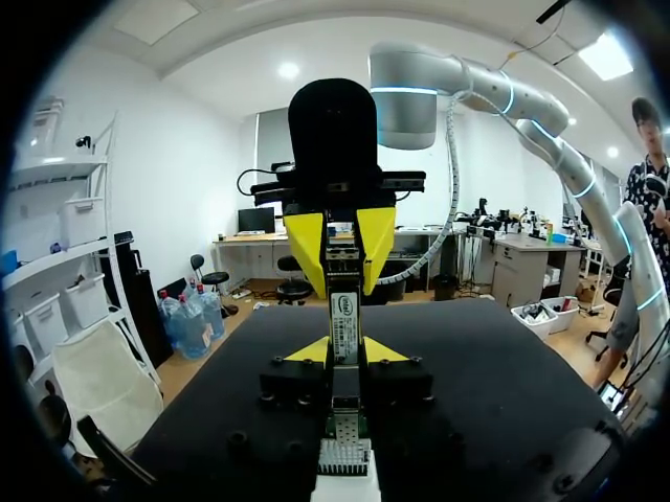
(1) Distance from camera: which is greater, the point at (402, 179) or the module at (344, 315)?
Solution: the point at (402, 179)
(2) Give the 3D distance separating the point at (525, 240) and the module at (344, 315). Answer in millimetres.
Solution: about 2444 mm
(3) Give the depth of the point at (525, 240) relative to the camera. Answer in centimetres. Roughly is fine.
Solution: about 170 cm
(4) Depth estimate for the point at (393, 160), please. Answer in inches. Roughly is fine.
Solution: about 104 in
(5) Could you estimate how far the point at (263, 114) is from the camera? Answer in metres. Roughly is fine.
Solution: about 2.69 m
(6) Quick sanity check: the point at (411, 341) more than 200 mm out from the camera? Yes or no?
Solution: yes
